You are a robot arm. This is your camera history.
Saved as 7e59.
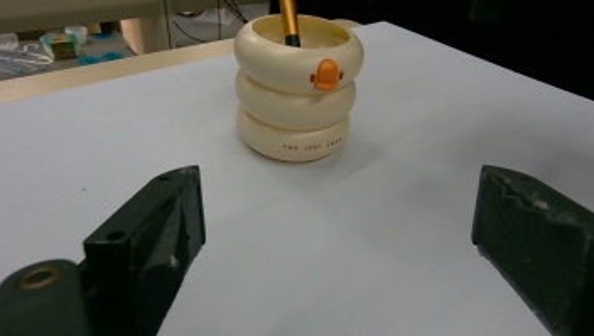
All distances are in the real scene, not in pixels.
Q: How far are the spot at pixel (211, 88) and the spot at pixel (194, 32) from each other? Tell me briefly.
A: Just about 210.0 cm.
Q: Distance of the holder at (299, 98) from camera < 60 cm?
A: yes
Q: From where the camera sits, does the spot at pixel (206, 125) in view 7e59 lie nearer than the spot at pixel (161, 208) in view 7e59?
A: no
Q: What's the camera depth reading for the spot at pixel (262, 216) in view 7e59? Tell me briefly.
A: Around 26.6 cm.
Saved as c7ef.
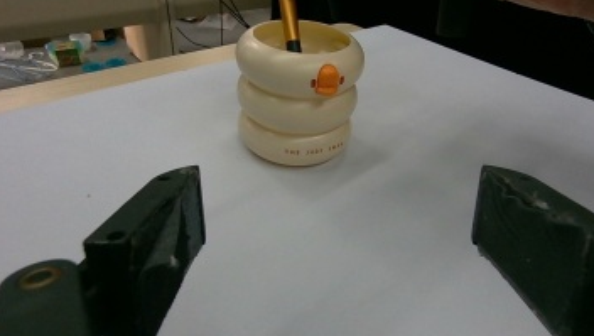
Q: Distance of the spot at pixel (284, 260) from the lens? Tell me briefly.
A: It's about 24.2 cm away.
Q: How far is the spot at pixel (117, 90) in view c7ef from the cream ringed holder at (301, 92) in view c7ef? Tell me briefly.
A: I'd say 24.6 cm.
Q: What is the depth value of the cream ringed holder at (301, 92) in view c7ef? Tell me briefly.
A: The depth is 26.6 cm.
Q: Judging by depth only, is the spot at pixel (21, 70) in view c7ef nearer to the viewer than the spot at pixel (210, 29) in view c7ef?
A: yes
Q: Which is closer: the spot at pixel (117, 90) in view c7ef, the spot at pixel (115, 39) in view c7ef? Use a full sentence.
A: The spot at pixel (117, 90) in view c7ef is in front.
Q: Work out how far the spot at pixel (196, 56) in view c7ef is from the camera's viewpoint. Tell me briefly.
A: It's about 54.4 cm away.
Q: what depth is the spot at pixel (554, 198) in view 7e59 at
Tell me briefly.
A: Estimated at 7.7 cm.
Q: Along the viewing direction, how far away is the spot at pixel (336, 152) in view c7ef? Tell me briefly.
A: Its depth is about 31.8 cm.
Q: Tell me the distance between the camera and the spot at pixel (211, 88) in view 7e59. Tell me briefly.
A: Close to 41.0 cm.
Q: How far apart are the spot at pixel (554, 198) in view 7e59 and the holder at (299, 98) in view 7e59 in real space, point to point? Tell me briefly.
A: The distance is about 21.2 cm.
